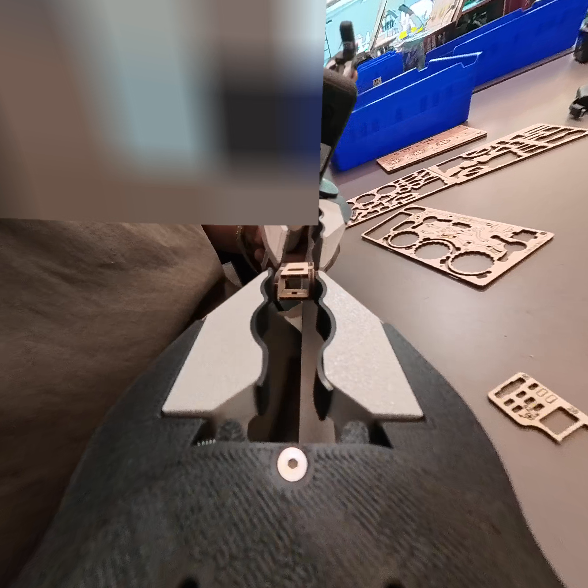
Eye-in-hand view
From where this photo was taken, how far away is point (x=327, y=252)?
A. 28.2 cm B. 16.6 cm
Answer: B. 16.6 cm
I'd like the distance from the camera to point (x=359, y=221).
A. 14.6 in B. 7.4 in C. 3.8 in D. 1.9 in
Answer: A. 14.6 in
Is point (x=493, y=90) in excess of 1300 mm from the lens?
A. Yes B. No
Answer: B. No
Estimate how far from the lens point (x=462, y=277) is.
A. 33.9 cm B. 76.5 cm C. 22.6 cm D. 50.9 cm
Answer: C. 22.6 cm
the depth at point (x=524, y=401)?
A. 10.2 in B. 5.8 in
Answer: B. 5.8 in
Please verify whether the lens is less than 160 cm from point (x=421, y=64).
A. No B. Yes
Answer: B. Yes
